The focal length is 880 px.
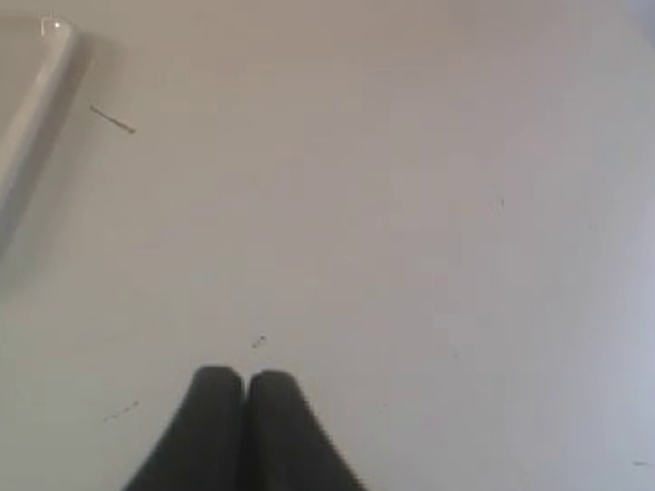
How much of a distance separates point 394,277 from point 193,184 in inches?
4.21

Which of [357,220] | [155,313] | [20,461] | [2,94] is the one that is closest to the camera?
[20,461]

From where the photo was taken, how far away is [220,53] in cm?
51.4

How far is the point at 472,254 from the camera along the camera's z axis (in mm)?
384

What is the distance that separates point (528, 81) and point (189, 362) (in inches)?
11.08

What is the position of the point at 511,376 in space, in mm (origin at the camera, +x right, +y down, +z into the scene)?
(66, 47, 332)

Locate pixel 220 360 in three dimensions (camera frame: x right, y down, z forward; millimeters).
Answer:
(-39, 42, 326)

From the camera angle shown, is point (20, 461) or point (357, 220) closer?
point (20, 461)

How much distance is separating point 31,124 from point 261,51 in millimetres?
148

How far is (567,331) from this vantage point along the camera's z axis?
1.156 feet

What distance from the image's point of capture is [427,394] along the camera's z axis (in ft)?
1.054

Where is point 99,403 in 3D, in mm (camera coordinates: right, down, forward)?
(-79, 55, 305)

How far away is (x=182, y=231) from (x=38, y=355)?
0.088m

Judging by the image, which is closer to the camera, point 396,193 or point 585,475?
point 585,475

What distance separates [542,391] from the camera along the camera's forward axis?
1.075ft

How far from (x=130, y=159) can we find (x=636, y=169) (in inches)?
9.62

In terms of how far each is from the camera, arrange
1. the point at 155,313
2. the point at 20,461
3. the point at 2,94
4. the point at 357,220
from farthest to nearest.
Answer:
the point at 2,94 > the point at 357,220 > the point at 155,313 > the point at 20,461

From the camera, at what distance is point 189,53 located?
51.2cm

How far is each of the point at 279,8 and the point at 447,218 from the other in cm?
23.5

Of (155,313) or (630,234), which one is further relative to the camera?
(630,234)

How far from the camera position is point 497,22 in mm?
570

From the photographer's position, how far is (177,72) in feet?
1.613

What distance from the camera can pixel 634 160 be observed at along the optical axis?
45.1cm
